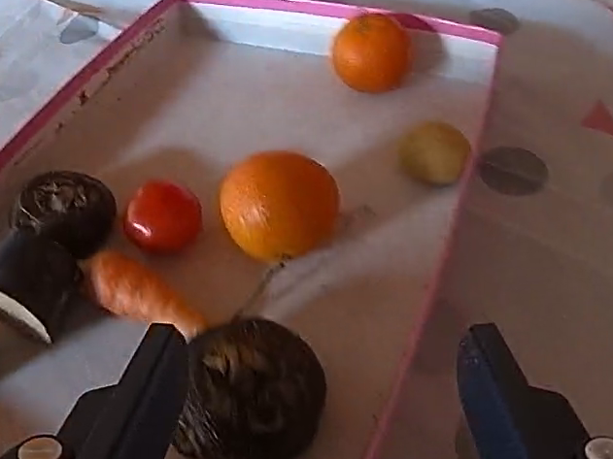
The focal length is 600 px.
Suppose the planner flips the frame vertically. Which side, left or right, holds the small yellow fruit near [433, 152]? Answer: right
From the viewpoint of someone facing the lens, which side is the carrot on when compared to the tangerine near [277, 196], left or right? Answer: right
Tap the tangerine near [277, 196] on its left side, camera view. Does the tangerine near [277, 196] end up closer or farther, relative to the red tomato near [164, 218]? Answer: farther
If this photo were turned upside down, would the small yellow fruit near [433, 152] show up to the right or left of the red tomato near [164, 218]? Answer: left
